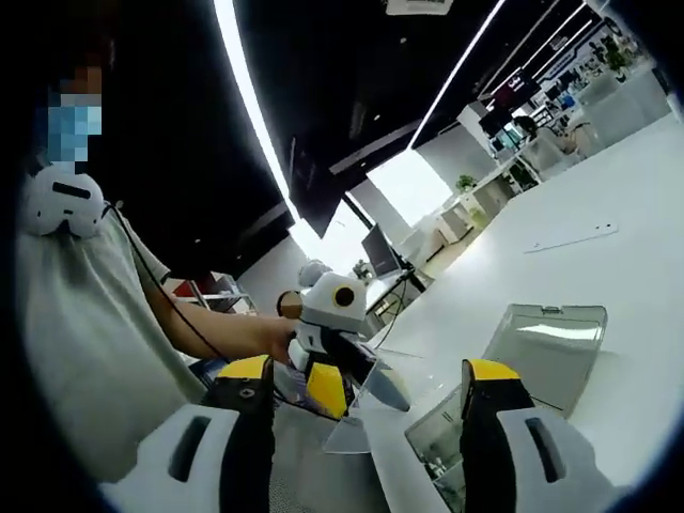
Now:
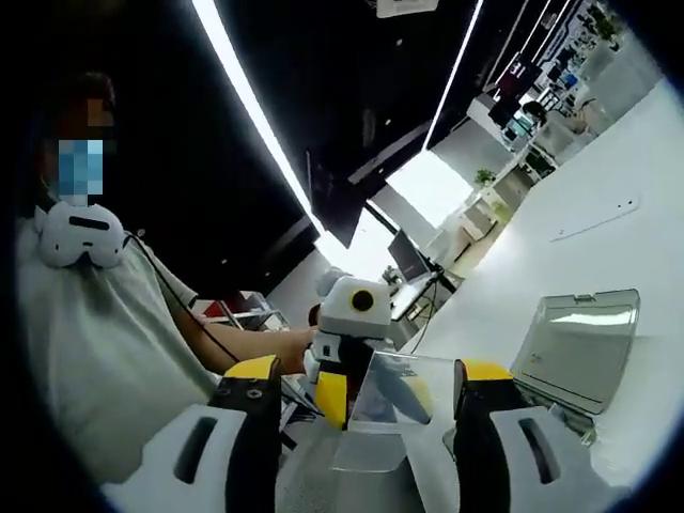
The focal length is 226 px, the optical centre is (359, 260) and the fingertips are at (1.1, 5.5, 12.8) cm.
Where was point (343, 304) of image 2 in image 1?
[326, 298]
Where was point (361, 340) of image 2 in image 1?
[338, 332]
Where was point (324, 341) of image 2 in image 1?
[307, 331]
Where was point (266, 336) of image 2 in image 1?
[233, 318]
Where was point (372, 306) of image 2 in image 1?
[352, 302]
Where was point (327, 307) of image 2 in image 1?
[310, 299]
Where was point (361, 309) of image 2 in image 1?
[342, 304]
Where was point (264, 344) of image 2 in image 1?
[231, 327]
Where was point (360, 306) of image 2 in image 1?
[342, 301]
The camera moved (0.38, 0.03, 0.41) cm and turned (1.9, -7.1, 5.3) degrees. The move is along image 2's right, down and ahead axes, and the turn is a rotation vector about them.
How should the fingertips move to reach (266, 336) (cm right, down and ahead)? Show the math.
In image 1: (233, 318)
Lens distortion: too large to triangulate
Depth by eye ≈ 32.8 cm
Right of the camera ≈ -15.1 cm
Down from the camera ≈ 12.3 cm
From the fingertips = (right, down, depth) − fingertips = (-15.1, 12.3, 32.8) − (1.1, 5.5, 12.8) = (-16.2, 6.8, 20.0) cm
Would the fingertips close on that exact spot? no
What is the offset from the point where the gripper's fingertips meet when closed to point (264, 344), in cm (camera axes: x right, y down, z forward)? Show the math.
In image 1: (231, 327)
Lens distortion: too large to triangulate
Depth by eye ≈ 31.7 cm
Right of the camera ≈ -15.1 cm
Down from the camera ≈ 13.4 cm
From the fingertips = (right, down, depth) − fingertips = (-15.1, 13.4, 31.7) − (1.1, 5.5, 12.8) = (-16.2, 7.9, 18.9) cm
Would the fingertips close on that exact spot? no
